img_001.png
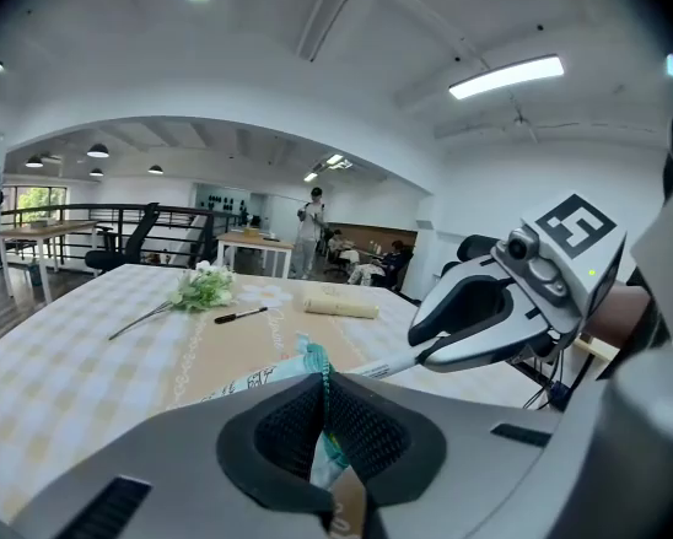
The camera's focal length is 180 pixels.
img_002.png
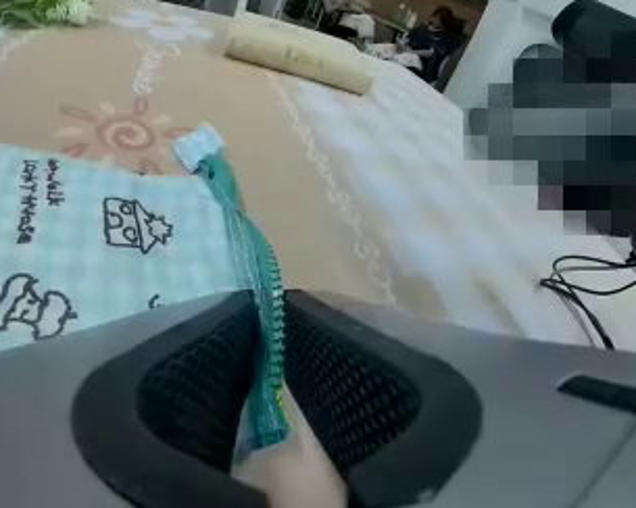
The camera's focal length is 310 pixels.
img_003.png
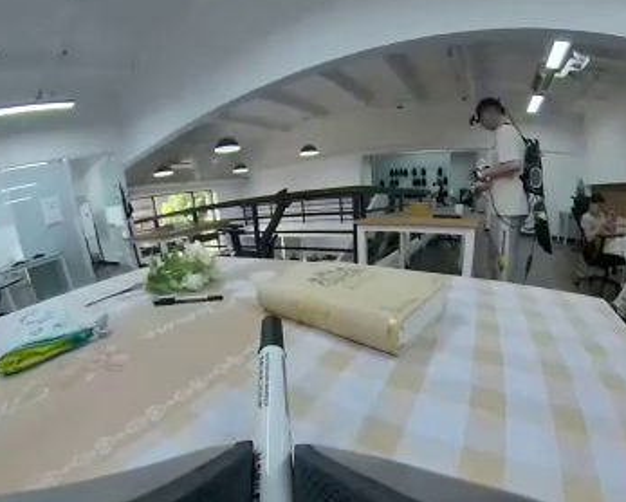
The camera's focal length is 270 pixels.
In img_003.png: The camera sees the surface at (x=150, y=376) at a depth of 23.8 centimeters.
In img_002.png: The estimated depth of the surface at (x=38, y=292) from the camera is 8.1 centimeters.
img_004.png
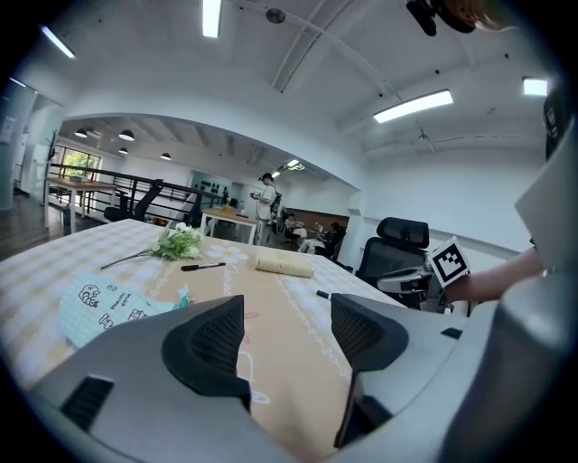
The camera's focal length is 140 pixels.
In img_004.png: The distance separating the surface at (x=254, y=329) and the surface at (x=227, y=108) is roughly 329.7 centimeters.
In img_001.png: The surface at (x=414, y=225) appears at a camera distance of 397.1 centimeters.
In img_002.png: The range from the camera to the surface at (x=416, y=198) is 29.1 centimeters.
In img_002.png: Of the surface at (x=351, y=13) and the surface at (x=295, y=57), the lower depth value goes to the surface at (x=295, y=57).
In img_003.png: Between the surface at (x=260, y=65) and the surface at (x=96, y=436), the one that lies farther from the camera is the surface at (x=260, y=65).
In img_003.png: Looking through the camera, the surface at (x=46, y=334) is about 27.9 centimeters away.
